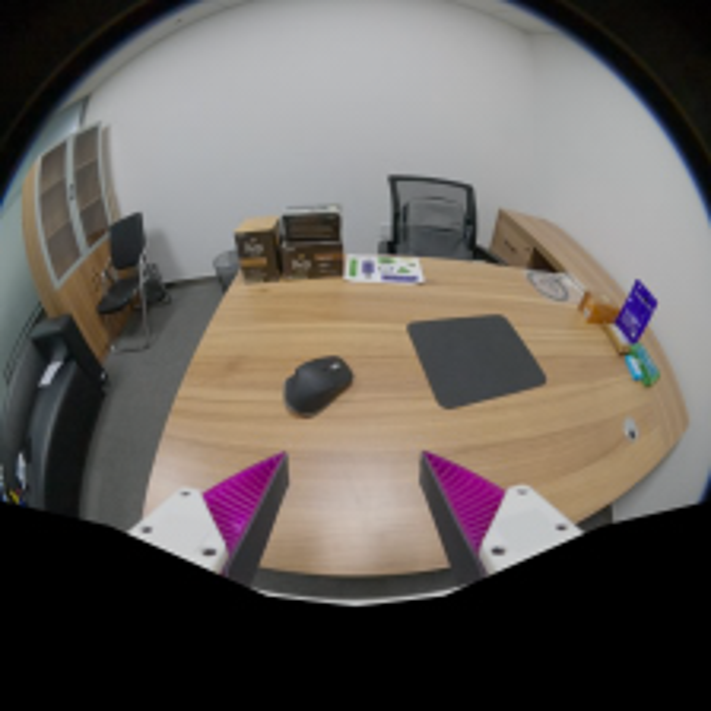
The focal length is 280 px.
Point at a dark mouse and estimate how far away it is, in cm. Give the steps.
Pixel: (315, 382)
Endpoints: (291, 408), (340, 359)
Apparent span = sqrt((340 - 291)^2 + (408 - 359)^2) = 69 px
Physical span: about 10.9 cm
Depth = focal length * physical span / apparent span = 280 * 10.9 / 69 = 44.2 cm
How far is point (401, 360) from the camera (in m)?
0.490
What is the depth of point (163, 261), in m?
1.817
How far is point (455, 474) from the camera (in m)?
0.131
